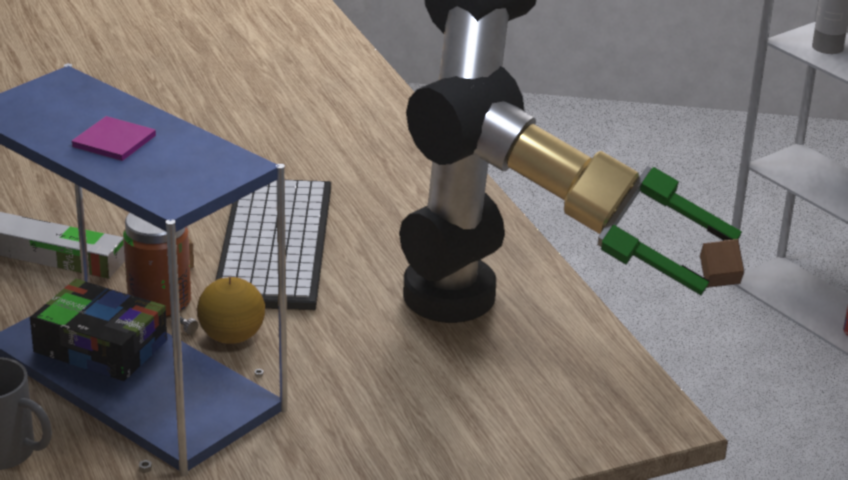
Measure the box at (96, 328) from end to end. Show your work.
Real size ≈ 14.6 cm
Edges: (37, 310), (159, 347)
Size in pixels = sqrt((159 - 37)^2 + (347 - 310)^2) = 127 px
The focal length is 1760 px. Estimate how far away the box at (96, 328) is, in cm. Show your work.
Distance from the camera = focal length * real size / size in pixels = 1760 * 14.6 / 127 = 202.3 cm
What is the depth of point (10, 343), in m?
2.084
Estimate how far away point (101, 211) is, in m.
2.375
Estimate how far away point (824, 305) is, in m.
3.601
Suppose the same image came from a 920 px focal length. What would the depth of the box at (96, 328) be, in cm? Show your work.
Distance from the camera = focal length * real size / size in pixels = 920 * 14.6 / 127 = 105.8 cm
